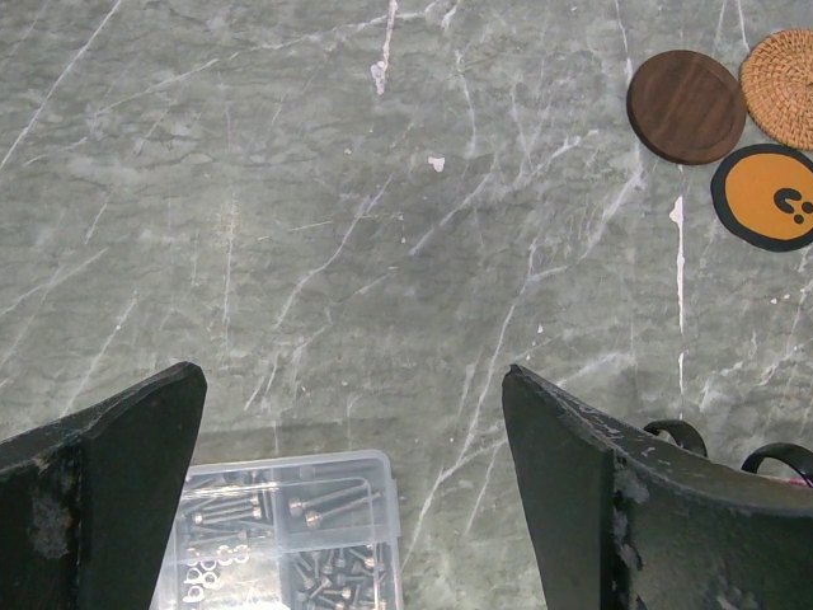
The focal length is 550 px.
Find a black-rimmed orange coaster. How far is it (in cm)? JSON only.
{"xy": [771, 189], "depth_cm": 39.8}
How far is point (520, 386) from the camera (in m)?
0.13
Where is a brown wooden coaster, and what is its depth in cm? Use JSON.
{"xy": [685, 98], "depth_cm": 40.3}
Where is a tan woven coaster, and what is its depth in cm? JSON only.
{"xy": [806, 85], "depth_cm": 41.2}
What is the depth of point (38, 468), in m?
0.08
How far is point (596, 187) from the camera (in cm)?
39.3
